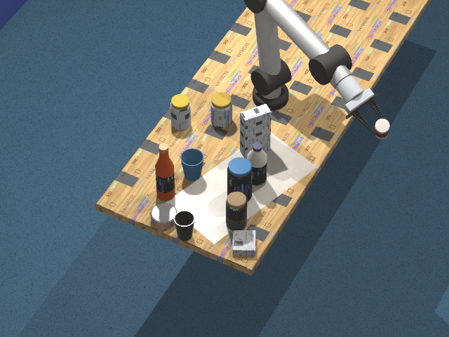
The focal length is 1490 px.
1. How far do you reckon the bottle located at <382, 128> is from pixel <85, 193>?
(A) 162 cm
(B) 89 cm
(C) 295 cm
A
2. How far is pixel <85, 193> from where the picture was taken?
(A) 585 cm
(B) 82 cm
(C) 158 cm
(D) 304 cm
A
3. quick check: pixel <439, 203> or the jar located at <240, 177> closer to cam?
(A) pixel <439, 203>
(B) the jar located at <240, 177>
B
